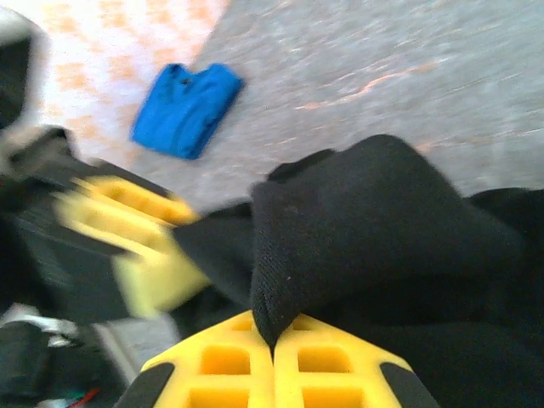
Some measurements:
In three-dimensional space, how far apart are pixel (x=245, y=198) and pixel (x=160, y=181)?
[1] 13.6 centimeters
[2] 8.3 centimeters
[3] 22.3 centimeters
[3] 22.3 centimeters
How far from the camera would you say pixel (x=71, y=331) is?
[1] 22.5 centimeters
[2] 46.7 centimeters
[2] 46.7 centimeters
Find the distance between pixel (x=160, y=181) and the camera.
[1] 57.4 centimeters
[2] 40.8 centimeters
[1] 57.4 centimeters
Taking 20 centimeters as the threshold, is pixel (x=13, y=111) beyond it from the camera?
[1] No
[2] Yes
[1] No
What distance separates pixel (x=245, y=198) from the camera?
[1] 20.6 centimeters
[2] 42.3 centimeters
[2] 42.3 centimeters
